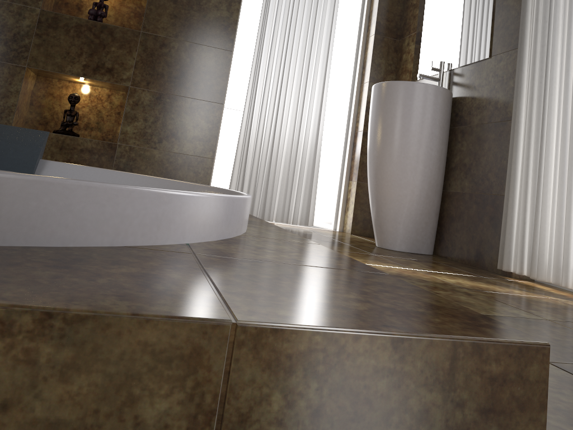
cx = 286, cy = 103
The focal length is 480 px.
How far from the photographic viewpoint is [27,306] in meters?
0.37

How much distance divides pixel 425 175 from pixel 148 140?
165 cm

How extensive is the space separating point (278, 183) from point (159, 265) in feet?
8.49

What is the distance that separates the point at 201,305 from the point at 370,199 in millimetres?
2353

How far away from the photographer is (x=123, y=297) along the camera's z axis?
0.43m

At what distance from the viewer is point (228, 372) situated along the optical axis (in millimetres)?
404

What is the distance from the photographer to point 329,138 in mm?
3789

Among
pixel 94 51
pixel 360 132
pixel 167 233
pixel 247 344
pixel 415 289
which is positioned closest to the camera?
pixel 247 344

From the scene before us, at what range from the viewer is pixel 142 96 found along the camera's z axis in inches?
118

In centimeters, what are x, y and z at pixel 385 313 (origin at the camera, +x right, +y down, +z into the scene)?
(11, 23, 52)

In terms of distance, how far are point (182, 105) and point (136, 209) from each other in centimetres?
238

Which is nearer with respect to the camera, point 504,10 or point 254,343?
point 254,343

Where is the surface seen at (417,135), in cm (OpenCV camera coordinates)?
(69, 17, 256)

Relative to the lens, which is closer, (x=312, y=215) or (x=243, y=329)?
(x=243, y=329)

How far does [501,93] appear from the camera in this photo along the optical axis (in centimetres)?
241

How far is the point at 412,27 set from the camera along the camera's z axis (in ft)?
11.2

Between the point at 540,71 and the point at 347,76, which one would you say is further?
the point at 347,76

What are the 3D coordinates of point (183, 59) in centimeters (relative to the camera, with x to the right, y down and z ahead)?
(-66, -28, 310)

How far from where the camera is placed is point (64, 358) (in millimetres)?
370

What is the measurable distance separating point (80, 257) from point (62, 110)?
2817 millimetres

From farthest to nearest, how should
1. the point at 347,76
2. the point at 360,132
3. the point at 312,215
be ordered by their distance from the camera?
the point at 347,76
the point at 360,132
the point at 312,215

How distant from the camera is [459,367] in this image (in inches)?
18.3

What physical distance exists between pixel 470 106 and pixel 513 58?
368 millimetres
